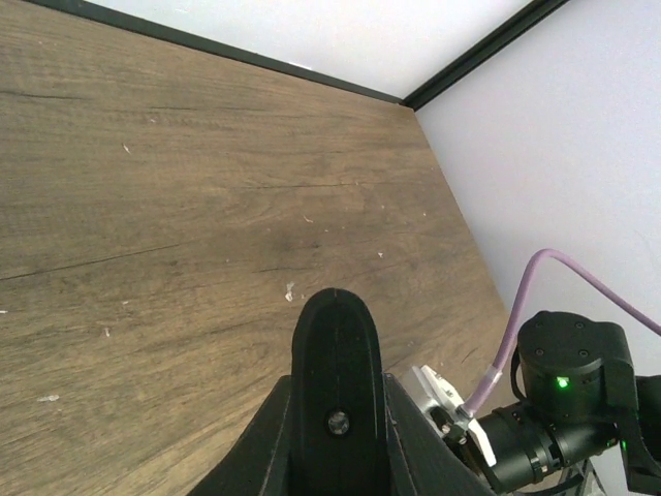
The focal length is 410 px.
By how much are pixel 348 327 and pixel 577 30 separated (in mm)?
822

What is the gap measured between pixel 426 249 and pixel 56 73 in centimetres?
49.7

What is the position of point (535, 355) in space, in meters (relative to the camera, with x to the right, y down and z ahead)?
(0.145, 0.075, 0.290)

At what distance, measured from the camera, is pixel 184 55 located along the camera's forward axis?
1.393 ft

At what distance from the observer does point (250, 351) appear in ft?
1.122

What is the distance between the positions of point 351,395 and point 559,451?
31.9 centimetres

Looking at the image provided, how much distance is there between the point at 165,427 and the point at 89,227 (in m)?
0.150

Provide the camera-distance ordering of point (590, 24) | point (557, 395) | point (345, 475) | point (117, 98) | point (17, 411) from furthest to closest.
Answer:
point (590, 24) > point (117, 98) > point (557, 395) > point (17, 411) > point (345, 475)

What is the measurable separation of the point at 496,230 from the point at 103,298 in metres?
0.711

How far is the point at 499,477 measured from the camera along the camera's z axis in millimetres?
303

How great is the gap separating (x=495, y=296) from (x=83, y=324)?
672mm

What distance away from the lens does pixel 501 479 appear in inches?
11.97

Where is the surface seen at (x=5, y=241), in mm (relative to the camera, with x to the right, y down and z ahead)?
(-205, -6, 250)

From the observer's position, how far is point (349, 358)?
0.072m

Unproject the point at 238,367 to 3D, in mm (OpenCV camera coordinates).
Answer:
(-78, 94, 328)

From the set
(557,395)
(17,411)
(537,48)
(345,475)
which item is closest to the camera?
(345,475)

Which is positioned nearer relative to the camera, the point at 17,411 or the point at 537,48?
the point at 17,411

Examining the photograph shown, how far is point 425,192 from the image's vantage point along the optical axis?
27.79 inches

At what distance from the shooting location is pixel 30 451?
0.722 feet

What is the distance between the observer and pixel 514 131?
75.6cm

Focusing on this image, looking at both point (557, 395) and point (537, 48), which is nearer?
point (557, 395)

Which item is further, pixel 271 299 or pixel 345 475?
pixel 271 299

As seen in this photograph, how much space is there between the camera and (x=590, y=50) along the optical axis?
667 mm
